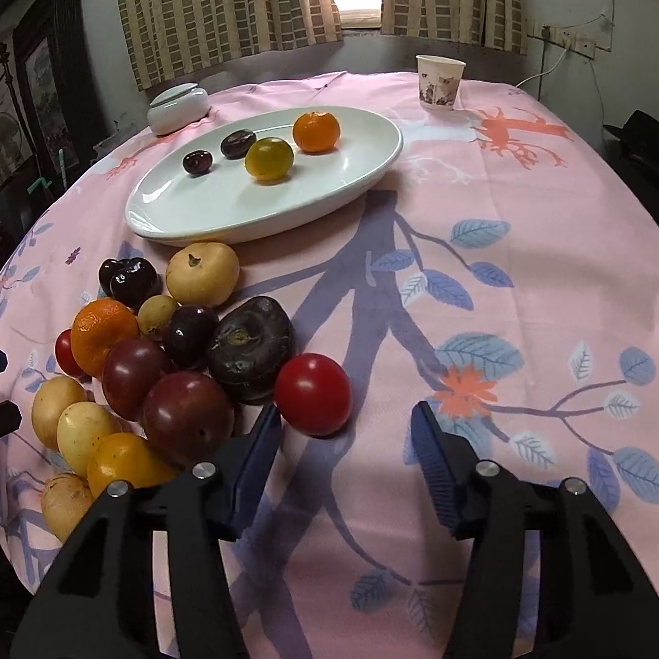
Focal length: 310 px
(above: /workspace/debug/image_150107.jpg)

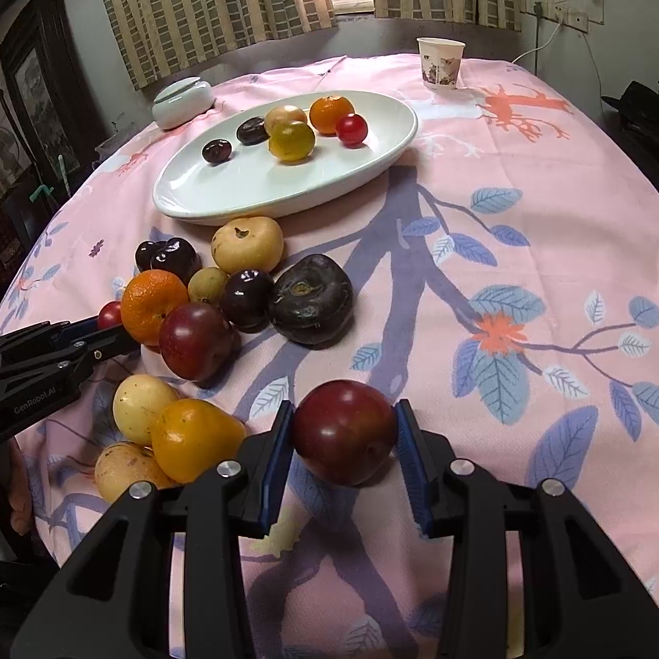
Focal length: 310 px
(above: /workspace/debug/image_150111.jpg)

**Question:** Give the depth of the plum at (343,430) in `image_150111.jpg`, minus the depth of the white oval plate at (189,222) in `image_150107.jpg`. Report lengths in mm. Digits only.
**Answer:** -123

